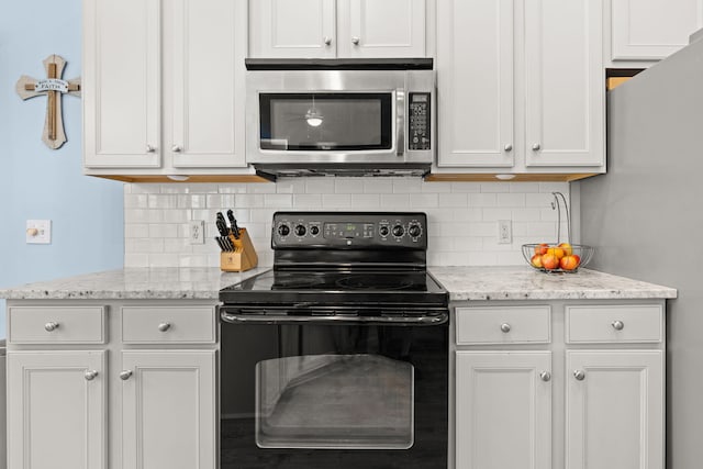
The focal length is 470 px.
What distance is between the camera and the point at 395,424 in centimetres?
162

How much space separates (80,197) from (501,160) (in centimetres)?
206

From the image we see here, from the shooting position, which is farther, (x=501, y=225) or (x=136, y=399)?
(x=501, y=225)

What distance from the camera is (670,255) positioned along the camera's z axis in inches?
64.4

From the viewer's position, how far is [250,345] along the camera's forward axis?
1.61 meters

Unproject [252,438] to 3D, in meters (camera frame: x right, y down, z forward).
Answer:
(-0.34, 0.70, 1.61)

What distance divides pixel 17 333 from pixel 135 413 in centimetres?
50

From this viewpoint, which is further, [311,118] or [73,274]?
[73,274]

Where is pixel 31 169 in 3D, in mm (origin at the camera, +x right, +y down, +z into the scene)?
(-1622, -328, 2385)

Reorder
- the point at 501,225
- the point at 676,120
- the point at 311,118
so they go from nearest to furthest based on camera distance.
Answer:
the point at 676,120
the point at 311,118
the point at 501,225

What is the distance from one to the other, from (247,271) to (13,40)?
1692 mm

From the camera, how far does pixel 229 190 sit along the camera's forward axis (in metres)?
2.36

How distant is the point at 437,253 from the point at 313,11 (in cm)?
124

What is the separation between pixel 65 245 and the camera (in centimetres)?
241

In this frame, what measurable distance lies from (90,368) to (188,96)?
45.2 inches

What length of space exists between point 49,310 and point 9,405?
0.37 metres

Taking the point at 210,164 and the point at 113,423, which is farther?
the point at 210,164

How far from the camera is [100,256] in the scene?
2414mm

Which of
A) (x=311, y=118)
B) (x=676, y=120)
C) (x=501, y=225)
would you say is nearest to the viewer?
(x=676, y=120)

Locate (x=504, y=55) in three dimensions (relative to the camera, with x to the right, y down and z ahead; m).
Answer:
(0.65, -0.76, 2.00)

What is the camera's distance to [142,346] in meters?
1.67

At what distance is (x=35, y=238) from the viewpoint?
94.7 inches

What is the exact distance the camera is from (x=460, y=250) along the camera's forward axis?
2.34 metres
